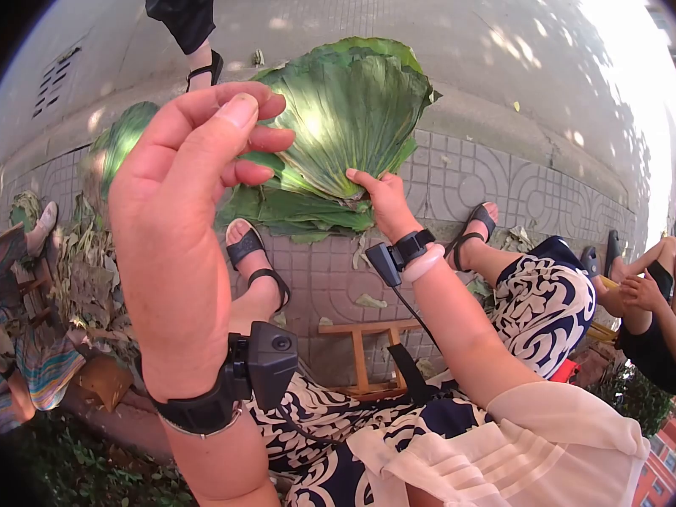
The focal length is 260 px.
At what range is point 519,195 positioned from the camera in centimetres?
68.2

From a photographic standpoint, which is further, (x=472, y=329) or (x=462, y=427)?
(x=472, y=329)

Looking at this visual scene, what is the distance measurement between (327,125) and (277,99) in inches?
11.69

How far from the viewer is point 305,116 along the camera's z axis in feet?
1.26

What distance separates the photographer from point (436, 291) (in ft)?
1.10

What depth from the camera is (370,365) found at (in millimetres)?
760

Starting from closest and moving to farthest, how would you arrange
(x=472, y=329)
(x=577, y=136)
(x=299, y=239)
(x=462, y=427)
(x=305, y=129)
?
(x=462, y=427)
(x=472, y=329)
(x=305, y=129)
(x=299, y=239)
(x=577, y=136)

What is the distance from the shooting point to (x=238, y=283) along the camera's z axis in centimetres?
64.5

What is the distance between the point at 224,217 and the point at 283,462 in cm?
53.7

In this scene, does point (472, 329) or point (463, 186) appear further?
point (463, 186)

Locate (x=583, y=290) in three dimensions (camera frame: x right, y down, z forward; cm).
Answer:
(31.1, 4.4, 21.6)

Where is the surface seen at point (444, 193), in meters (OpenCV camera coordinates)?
(0.289, -0.168, 0.658)

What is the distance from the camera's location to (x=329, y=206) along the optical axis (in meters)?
0.59

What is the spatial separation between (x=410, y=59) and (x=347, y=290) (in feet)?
1.84

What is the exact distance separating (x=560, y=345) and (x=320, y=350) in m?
0.63

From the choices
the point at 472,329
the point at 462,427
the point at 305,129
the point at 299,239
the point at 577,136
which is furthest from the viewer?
the point at 577,136

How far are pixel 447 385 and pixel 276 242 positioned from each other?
0.50m

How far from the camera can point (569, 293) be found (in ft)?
0.74

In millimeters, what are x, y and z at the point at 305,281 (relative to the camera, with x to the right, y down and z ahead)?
(-85, 73, 675)

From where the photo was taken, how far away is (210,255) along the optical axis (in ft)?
0.29

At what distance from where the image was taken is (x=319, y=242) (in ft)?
2.16

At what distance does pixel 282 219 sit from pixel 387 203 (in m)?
0.32
